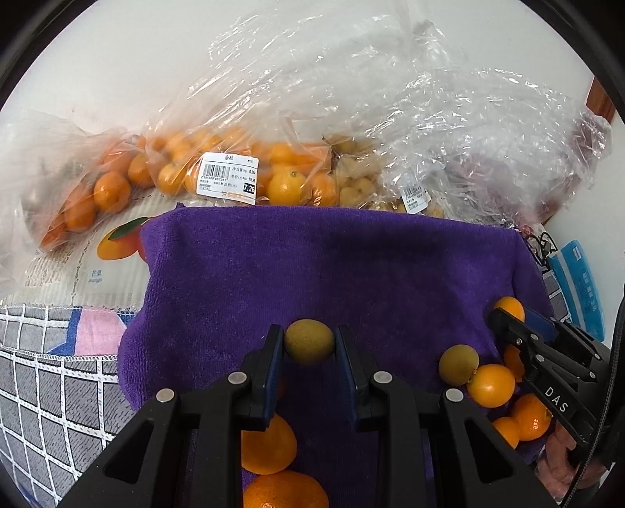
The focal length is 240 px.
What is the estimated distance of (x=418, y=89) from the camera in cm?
14.2

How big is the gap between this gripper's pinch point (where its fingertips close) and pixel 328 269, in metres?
0.048

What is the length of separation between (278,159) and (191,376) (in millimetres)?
159

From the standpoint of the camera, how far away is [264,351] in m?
0.094

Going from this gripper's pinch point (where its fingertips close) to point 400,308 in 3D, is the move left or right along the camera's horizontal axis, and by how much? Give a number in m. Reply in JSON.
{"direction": "right", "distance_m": 0.064}

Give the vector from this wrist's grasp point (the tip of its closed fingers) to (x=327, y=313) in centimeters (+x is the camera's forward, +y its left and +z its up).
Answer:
(1.6, -1.2, 0.9)

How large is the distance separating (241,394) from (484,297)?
0.688ft

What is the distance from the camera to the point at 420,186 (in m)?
0.180

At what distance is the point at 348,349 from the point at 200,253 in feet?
0.317

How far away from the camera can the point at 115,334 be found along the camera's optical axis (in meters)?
0.116

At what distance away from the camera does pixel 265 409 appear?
2.65 inches

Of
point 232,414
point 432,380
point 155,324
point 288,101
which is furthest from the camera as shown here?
point 288,101

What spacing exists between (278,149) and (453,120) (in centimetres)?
14.9

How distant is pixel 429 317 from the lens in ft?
0.511

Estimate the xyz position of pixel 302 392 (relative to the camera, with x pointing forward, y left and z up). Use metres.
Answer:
(0.120, 0.004, -0.066)

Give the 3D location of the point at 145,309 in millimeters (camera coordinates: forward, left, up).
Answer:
(98, 81, -19)

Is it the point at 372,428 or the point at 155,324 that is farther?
the point at 155,324

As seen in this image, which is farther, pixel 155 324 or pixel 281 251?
pixel 281 251

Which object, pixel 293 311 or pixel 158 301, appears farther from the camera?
pixel 293 311

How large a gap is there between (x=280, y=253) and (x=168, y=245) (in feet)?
0.225

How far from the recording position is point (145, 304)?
0.100 m

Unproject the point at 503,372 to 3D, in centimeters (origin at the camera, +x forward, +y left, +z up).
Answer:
(11.2, -13.3, -6.8)

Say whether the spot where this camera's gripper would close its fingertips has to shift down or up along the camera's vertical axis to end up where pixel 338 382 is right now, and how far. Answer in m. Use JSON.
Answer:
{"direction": "down", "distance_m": 0.028}

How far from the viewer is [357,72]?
0.477 feet

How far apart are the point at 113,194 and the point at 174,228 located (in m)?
0.113

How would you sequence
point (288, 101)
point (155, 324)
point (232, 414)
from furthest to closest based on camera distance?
point (288, 101) → point (155, 324) → point (232, 414)

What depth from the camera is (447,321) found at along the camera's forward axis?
156mm
